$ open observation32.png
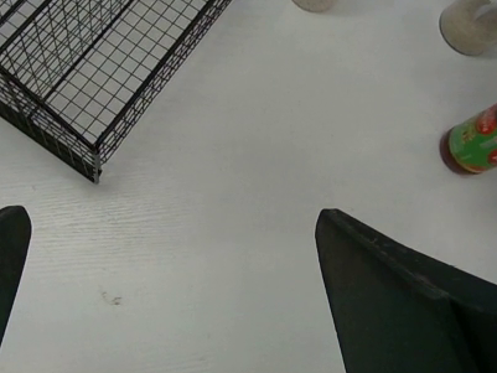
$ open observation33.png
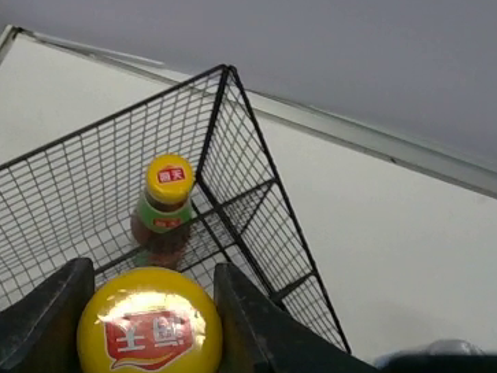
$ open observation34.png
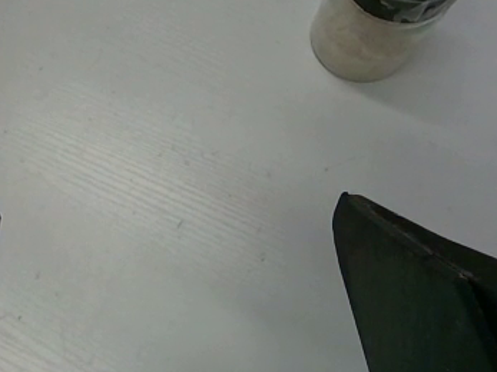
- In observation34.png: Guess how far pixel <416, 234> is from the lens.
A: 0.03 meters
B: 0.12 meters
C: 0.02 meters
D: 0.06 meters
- B
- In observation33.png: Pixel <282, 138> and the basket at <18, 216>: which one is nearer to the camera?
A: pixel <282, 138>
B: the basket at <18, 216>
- B
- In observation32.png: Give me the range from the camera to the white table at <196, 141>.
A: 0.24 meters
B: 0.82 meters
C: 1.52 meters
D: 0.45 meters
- D
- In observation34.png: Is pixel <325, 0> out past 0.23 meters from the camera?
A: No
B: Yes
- B
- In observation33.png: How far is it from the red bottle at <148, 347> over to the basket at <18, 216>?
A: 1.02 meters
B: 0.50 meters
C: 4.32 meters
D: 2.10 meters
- B
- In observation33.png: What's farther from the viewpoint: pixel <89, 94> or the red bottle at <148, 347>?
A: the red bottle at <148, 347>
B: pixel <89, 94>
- B
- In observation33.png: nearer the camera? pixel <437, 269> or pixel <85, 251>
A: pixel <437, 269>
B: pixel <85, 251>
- B
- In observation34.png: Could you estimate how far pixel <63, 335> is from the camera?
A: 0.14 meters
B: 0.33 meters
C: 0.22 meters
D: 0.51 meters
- B
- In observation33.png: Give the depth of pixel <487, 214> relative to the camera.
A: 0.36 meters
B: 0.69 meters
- B
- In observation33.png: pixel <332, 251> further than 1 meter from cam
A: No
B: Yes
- A
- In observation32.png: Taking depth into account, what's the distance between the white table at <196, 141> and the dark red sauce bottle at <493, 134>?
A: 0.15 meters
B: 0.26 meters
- B
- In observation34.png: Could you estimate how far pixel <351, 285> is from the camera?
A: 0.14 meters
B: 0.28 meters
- A
